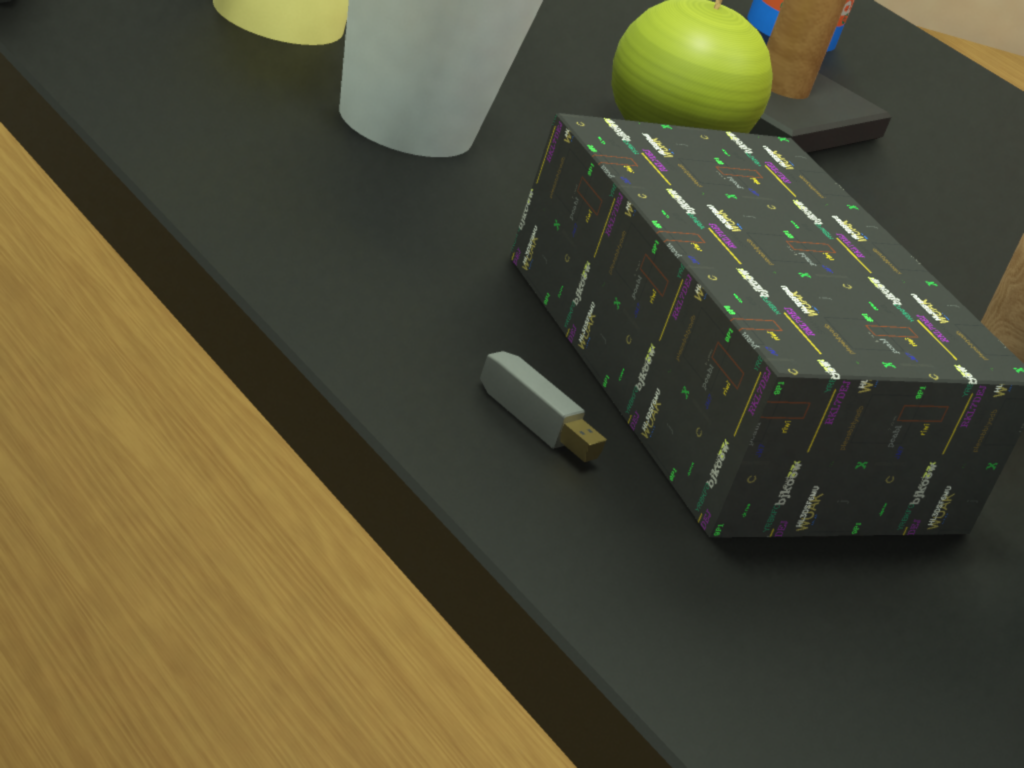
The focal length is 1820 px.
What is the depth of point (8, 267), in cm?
205.1
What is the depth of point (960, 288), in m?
0.781
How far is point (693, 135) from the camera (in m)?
0.670
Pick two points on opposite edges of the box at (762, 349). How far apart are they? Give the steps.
True size ≈ 19.8 cm
Endpoints: (547, 141), (952, 533)
Size in the image = √((952 − 547)² + (533 − 141)²) = 564 px
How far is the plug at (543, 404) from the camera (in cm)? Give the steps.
True size ≈ 1.5 cm
Endpoints: (526, 425), (557, 388)
Size in the image = √((557 − 526)² + (425 − 388)²) = 48 px
Depth = focal length × true size / size in the image = 1820 × 1.5 / 48 = 56.9 cm
